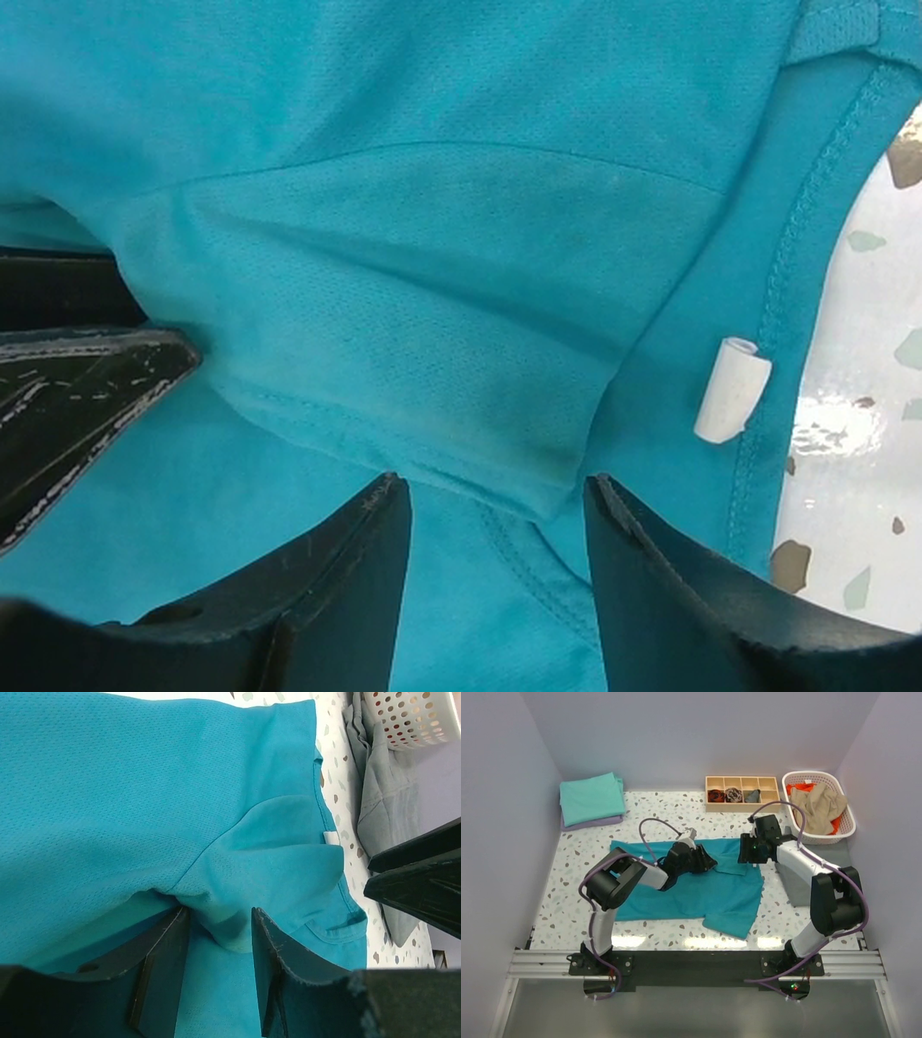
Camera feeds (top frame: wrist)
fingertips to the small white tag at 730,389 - 71 millimeters
